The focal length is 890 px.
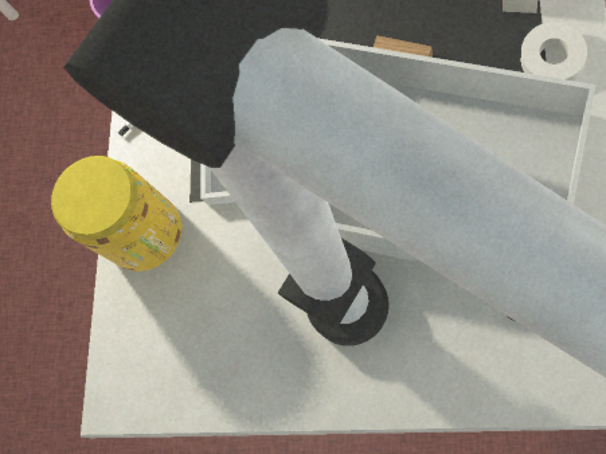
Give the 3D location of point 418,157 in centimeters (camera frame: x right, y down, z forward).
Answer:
(3.9, -2.4, 30.1)

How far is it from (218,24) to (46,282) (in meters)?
1.846

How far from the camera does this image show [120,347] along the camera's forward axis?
0.974 metres

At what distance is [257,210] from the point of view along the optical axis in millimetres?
467

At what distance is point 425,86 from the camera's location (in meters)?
0.974

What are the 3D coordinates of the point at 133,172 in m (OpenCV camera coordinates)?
(-0.165, -0.054, 0.895)

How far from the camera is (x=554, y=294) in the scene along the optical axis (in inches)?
11.95

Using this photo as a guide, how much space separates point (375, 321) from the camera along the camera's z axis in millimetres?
890

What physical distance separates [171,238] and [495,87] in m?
0.380

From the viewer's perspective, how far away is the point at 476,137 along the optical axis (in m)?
0.953

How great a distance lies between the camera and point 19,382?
78.59 inches

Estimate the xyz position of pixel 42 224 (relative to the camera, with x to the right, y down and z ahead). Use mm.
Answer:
(-587, -6, 2091)

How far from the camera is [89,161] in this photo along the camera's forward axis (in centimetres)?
88.7

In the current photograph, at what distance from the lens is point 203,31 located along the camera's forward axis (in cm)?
29.2
